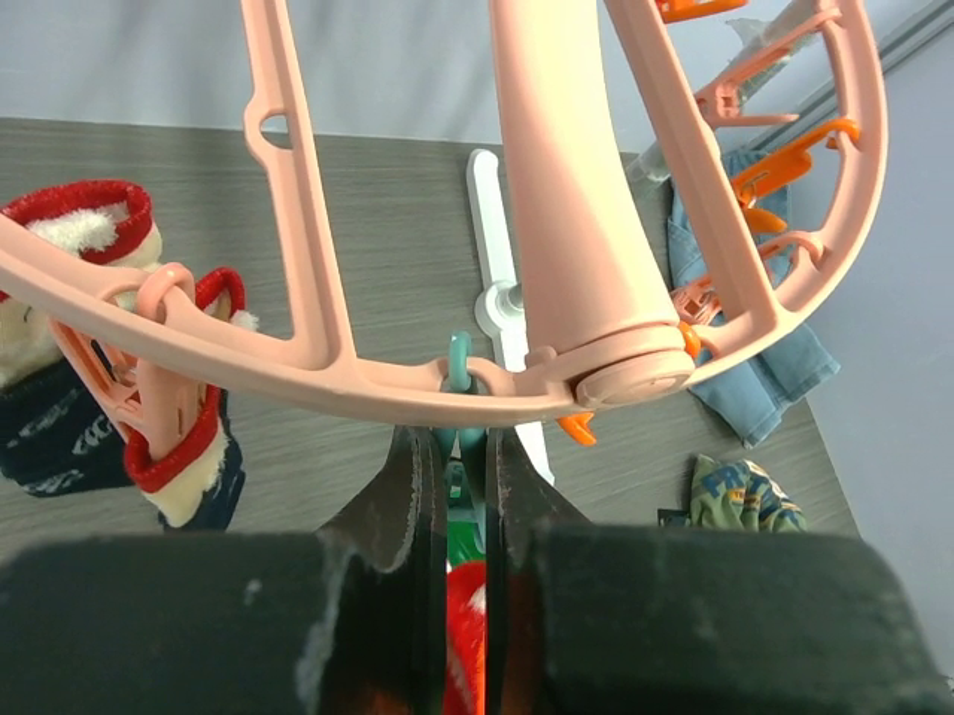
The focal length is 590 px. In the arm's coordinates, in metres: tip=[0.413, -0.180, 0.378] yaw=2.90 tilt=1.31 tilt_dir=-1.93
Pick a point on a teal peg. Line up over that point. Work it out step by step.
Teal peg: at (459, 373)
Going straight down, the gripper lands at: (465, 432)
Gap right in the image ~ -0.012 m
Gap up in the image ~ 0.004 m
Image right, in the arm's axes = (cos(yaw), sin(yaw)) = (cos(2.90), sin(2.90)) = (-0.971, 0.239)
Image up, in the arm's axes = (-sin(yaw), cos(yaw)) = (-0.239, -0.971)
Move = gap right * image right + gap up * image up = -0.012 * (-0.971, 0.239) + 0.004 * (-0.239, -0.971) = (0.011, -0.007) m
New position = tip + move = (0.413, -0.180) + (0.011, -0.007) = (0.424, -0.187) m
Distance to move = sqrt(0.011**2 + (-0.007)**2) = 0.013 m
Lined up before the move (within 0.02 m)? 0.013 < 0.02, so yes
